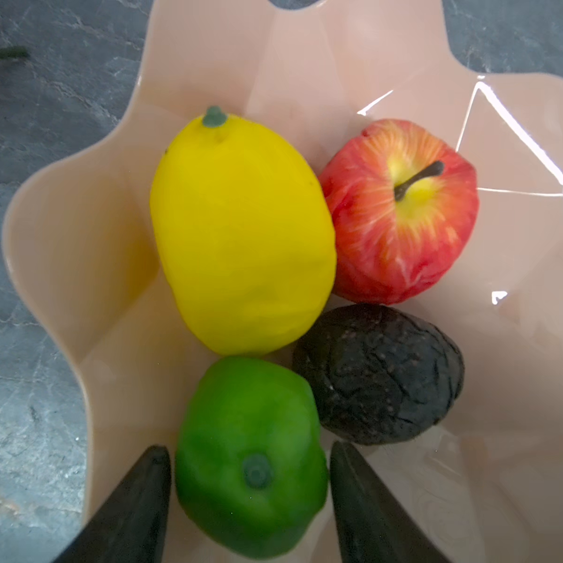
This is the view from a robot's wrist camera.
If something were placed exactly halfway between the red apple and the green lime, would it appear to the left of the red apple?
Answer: yes
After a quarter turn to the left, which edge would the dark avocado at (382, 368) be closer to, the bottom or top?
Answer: top
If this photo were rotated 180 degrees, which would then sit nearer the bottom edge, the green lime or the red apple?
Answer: the red apple
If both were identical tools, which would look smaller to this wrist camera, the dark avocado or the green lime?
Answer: the dark avocado
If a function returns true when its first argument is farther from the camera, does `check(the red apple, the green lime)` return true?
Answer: yes
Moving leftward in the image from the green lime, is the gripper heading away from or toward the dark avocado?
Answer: away from
